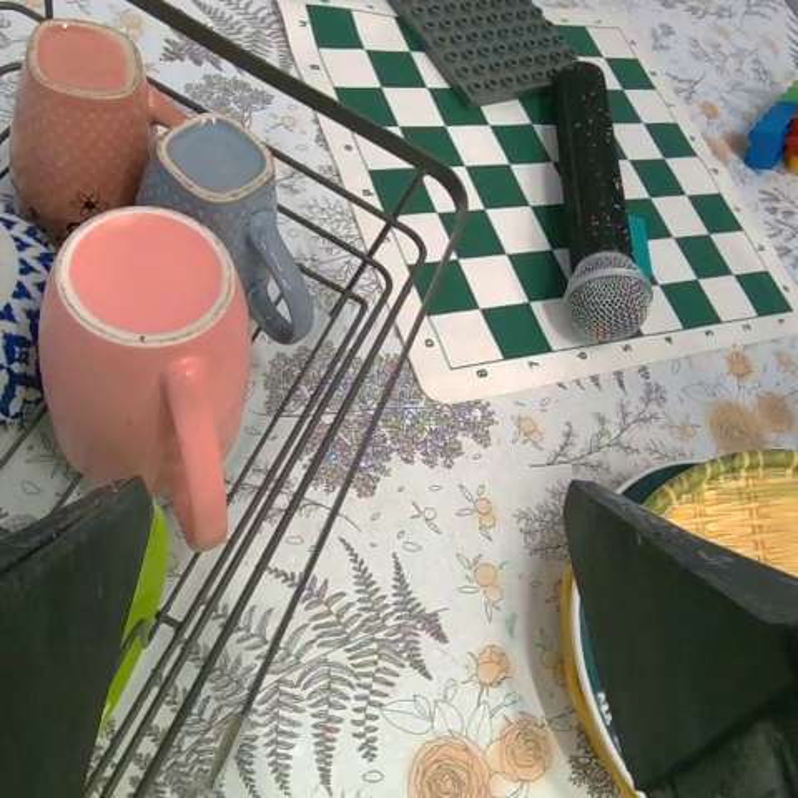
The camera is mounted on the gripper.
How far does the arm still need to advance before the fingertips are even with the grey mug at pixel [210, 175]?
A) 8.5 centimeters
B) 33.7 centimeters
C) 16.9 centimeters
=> C
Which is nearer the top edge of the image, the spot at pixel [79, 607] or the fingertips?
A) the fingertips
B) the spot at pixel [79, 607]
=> A
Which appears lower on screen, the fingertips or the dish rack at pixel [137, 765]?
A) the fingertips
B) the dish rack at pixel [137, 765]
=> B
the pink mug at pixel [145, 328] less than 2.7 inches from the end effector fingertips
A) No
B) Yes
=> A
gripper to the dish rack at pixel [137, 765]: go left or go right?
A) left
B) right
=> A
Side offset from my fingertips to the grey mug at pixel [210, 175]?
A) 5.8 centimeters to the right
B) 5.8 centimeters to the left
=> B
